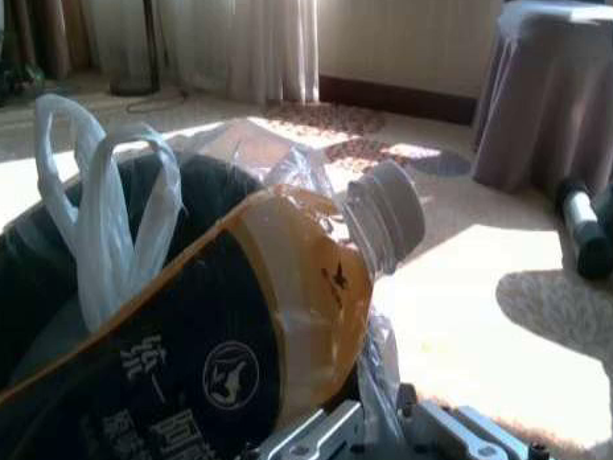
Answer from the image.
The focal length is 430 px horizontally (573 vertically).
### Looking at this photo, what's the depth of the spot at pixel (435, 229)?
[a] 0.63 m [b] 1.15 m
[b] 1.15 m

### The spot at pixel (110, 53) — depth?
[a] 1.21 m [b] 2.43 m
[b] 2.43 m

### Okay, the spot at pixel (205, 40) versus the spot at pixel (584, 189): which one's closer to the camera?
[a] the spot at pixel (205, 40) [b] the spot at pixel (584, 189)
[b] the spot at pixel (584, 189)

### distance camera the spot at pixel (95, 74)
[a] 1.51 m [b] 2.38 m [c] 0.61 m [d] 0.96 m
[b] 2.38 m

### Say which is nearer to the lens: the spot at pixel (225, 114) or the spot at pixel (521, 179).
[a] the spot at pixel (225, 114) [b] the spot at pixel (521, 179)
[b] the spot at pixel (521, 179)

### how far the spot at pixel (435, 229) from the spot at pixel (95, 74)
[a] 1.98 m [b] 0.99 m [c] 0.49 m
[a] 1.98 m

